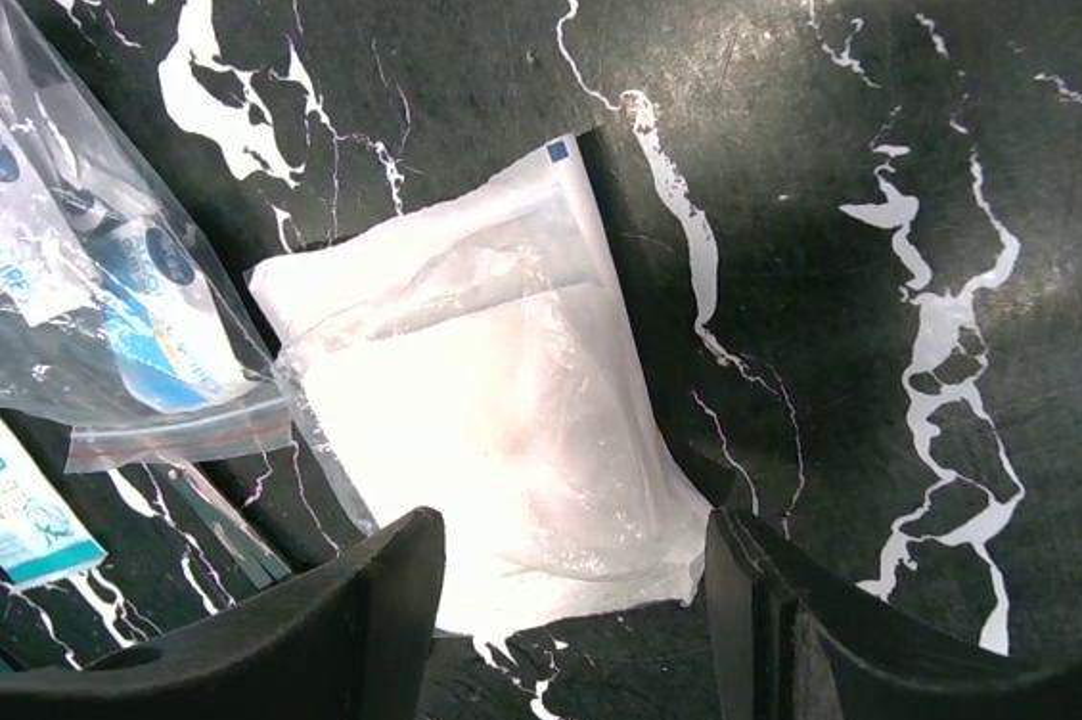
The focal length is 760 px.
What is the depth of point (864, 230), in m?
0.14
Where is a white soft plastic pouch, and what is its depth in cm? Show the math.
Location: (489, 427)
Opposite edges: (410, 213), (559, 620)
Apparent span = sqrt((559 - 410)^2 + (620 - 213)^2) = 433 px
Physical span ≈ 10.6 cm
Distance = focal length * physical span / apparent span = 760 * 10.6 / 433 = 18.6 cm
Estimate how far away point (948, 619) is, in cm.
17.5
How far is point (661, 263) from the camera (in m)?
0.16
